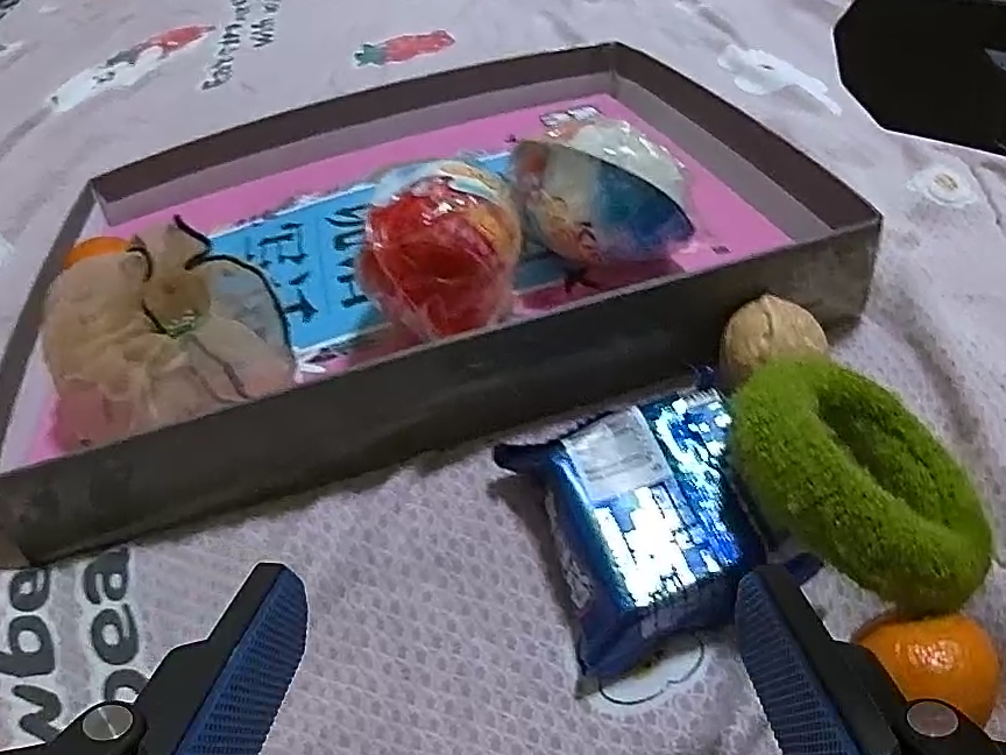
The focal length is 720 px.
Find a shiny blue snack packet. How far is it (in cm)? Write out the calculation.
Position in the image: (652, 529)
Endpoints: (605, 416), (694, 633)
Size in the image = sqrt((694 - 605)^2 + (633 - 416)^2) = 235 px
True size: about 5.8 cm
Distance from the camera = focal length * true size / size in the image = 720 * 5.8 / 235 = 17.8 cm
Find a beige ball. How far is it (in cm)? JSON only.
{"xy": [769, 329], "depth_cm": 19.5}
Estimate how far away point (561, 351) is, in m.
0.201
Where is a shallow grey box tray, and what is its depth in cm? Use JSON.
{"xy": [380, 413], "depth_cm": 19.4}
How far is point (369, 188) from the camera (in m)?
0.324
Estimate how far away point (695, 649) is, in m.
0.162
